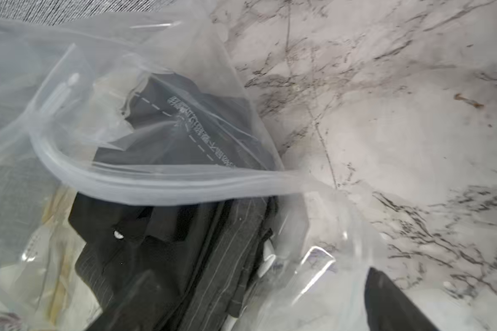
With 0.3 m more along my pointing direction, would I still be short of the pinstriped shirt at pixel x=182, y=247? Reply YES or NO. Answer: NO
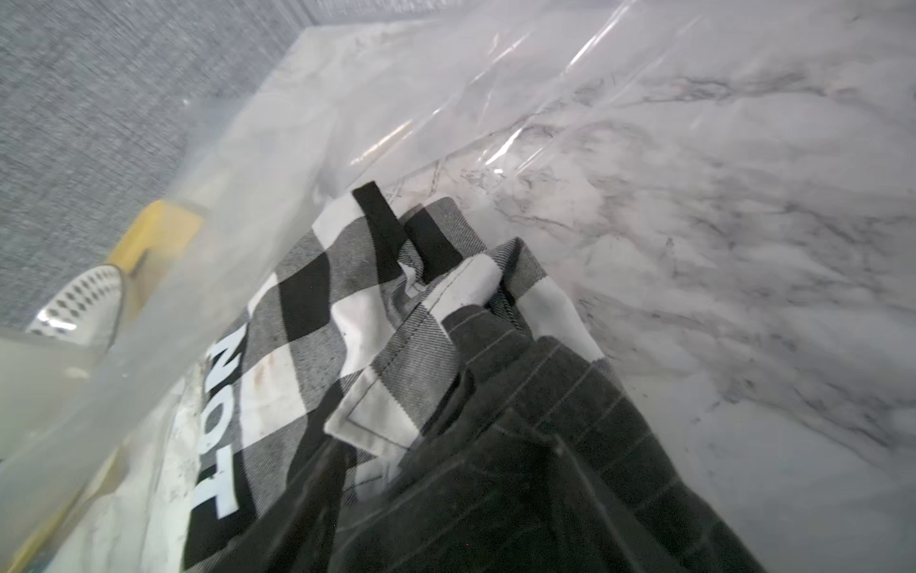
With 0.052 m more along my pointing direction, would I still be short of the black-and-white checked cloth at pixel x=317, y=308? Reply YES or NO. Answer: YES
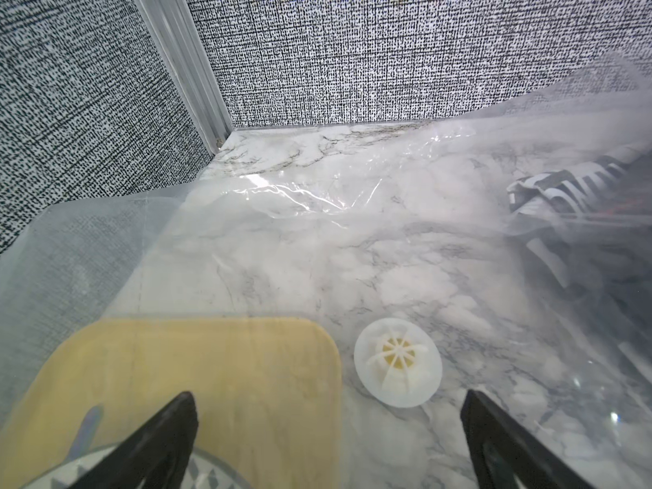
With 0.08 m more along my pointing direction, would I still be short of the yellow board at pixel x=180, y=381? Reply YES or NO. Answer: NO
